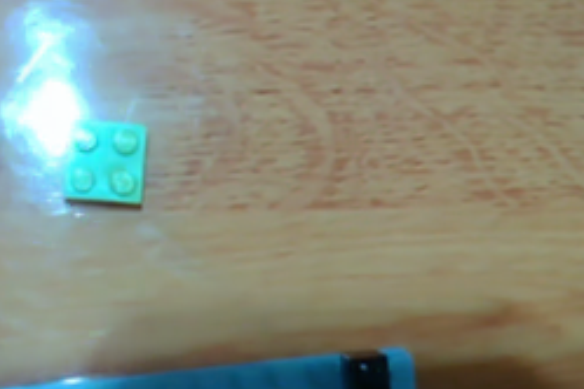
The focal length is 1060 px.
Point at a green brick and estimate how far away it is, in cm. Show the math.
Position in the image: (109, 148)
Edges: (102, 202), (108, 123)
Apparent span = sqrt((108 - 102)**2 + (202 - 123)**2) = 79 px
Physical span ~ 1.6 cm
Distance from the camera = focal length * physical span / apparent span = 1060 * 1.6 / 79 = 21.5 cm
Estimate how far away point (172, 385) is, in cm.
22.2
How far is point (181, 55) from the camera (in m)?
0.22
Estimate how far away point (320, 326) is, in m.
0.23
